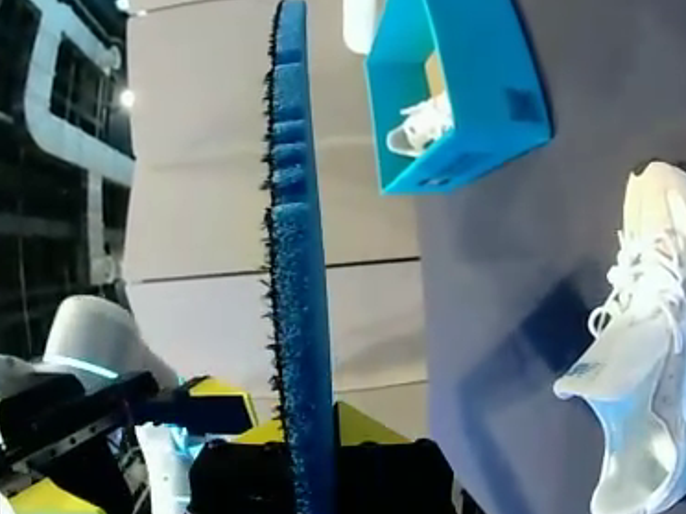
The spot at pixel 152,417 closer than the spot at pixel 517,404? Reply YES or NO.
Answer:
YES
The spot at pixel 321,6 closer than the spot at pixel 484,317? Reply YES or NO.
Answer:
NO
The spot at pixel 646,367 closer than the spot at pixel 231,319? Reply YES or NO.
Answer:
YES
What's the straight distance from the spot at pixel 152,417 over to the spot at pixel 646,367 in centimetres? Just the number.
Answer:
29.4
Check: the spot at pixel 463,467 nearer than 40 cm to camera? Reply YES or NO.
Answer:
NO
